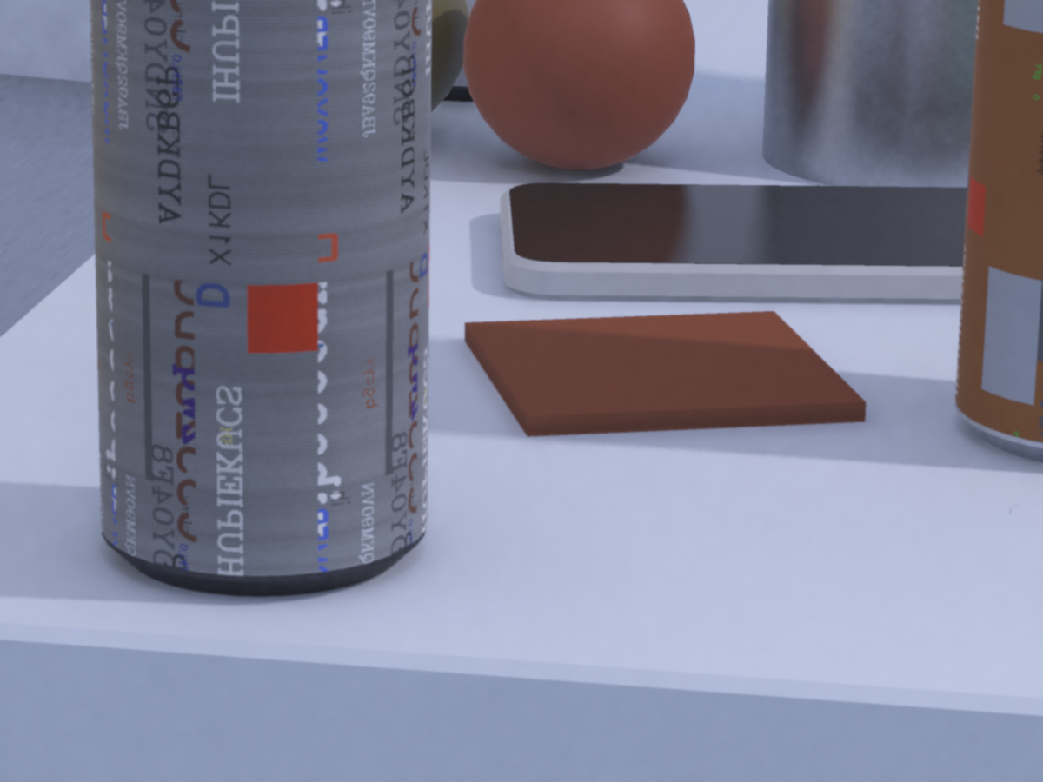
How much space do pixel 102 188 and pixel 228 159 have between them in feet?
0.089

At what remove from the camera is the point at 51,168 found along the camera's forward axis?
3766 millimetres

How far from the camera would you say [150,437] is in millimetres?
511

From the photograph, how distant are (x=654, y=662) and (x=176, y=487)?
0.261 feet

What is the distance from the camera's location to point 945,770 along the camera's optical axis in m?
0.486

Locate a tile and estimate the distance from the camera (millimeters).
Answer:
[659,374], 626 millimeters

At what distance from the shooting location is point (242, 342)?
501 mm

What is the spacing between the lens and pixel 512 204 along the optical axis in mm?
737

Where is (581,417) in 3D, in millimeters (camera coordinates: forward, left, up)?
(601, -11, -5)

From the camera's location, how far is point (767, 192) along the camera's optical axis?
75.3 centimetres

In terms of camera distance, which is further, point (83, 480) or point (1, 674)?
point (83, 480)

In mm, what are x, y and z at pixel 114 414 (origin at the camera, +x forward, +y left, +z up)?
(517, 64, -4)

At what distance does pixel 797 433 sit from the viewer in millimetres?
605

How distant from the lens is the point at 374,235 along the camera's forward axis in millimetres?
504

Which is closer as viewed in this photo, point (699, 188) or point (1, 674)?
point (1, 674)

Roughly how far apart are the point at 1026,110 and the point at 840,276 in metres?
0.122

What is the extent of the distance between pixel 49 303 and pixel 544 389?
12.3 centimetres
